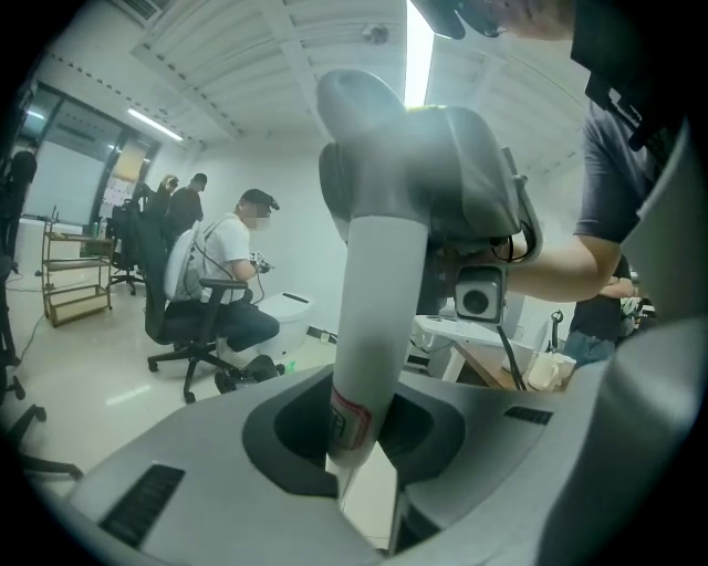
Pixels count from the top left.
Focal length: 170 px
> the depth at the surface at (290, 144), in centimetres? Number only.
214
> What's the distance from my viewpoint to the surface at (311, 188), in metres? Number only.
2.06
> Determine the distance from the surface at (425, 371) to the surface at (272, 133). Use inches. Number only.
167
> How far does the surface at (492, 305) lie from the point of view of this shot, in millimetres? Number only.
105
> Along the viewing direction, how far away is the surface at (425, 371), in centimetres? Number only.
166
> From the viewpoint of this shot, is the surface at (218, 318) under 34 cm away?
no
